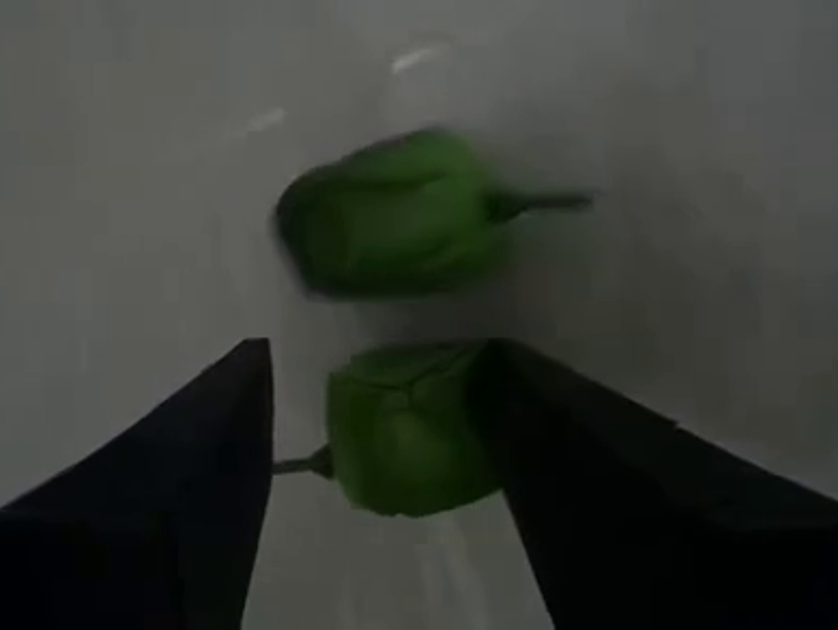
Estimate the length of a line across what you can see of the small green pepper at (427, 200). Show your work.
True size: about 2.7 cm
Edge pixels: (402, 137), (462, 284)
Size in pixels = sqrt((462 - 402)^2 + (284 - 137)^2) = 159 px
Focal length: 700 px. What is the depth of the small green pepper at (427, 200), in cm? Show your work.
Distance from the camera = focal length * true size / size in pixels = 700 * 2.7 / 159 = 11.9 cm
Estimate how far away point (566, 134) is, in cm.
11.6
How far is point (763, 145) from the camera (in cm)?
10.6
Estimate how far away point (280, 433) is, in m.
0.14
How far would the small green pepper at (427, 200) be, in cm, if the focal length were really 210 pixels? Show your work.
Distance from the camera = focal length * true size / size in pixels = 210 * 2.7 / 159 = 3.6 cm
